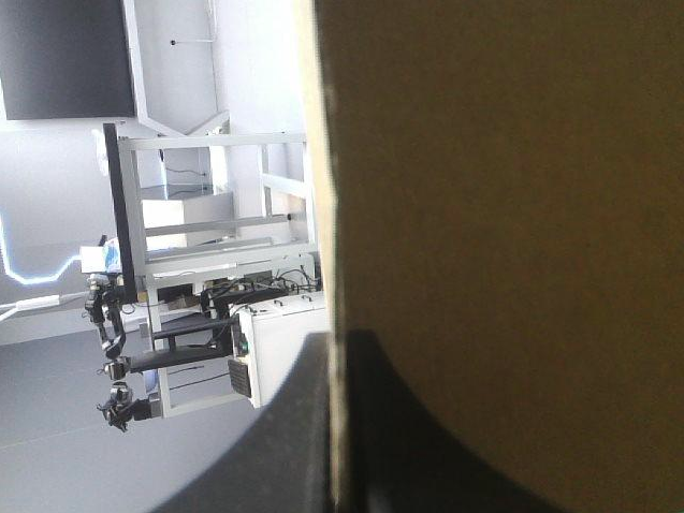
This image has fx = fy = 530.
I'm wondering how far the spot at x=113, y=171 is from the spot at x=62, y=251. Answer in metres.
2.325 m
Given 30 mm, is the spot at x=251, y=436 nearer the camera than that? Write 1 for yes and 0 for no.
0
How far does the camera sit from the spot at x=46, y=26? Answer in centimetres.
365.5 cm
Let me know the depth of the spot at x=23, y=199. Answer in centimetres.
389.7 cm
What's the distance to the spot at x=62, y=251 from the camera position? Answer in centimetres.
406.4 cm
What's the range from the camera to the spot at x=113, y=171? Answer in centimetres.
210.4 cm
